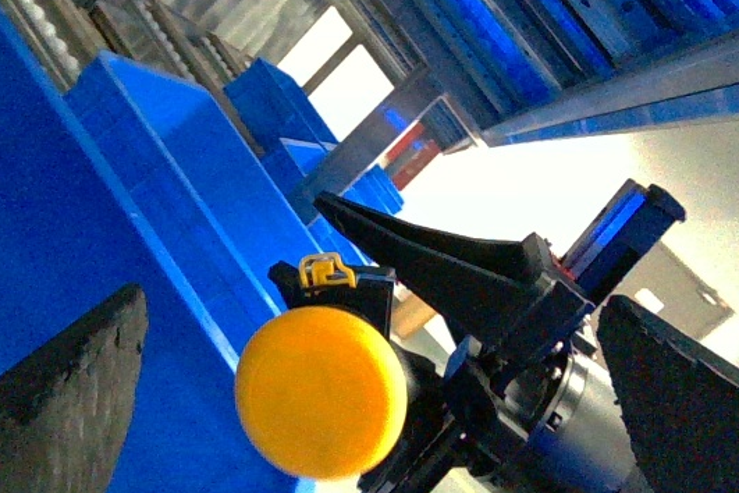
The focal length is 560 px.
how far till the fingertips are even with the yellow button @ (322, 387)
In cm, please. 1.4cm.
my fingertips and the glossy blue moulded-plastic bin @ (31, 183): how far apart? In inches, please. 15.1in.
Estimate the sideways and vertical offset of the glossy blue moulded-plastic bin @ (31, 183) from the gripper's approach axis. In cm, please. Left: 22.2cm, then down: 13.4cm.
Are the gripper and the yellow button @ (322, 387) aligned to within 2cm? No.
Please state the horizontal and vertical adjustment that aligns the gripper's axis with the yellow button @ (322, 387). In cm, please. Left: 0.8cm, then down: 3.9cm.
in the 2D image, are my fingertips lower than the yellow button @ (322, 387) No.
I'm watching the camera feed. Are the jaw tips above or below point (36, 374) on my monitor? Above.
